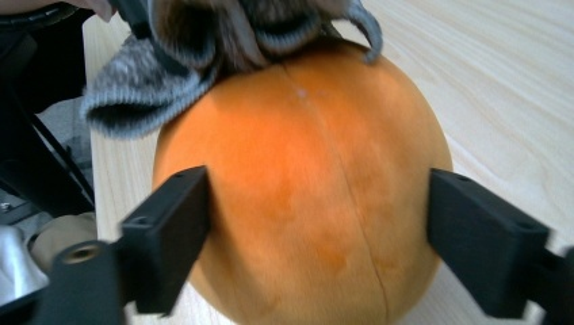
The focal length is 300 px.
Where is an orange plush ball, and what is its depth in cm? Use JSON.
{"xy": [312, 133], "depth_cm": 9.1}
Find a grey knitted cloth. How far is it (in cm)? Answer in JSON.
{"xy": [136, 96], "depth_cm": 10.4}
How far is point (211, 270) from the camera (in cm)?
9.1
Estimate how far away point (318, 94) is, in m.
0.097
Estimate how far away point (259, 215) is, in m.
0.093
